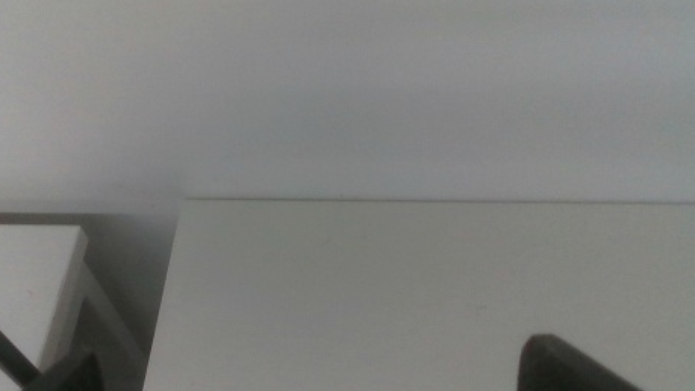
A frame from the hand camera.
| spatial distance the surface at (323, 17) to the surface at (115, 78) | 18.4 centimetres |
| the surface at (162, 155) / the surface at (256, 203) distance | 11.4 centimetres |
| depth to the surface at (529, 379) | 11.3 centimetres |
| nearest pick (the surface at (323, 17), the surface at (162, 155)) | The surface at (323, 17) |
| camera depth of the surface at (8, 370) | 48.2 centimetres |
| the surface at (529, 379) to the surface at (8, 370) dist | 47.1 centimetres |
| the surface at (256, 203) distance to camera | 70.0 centimetres |
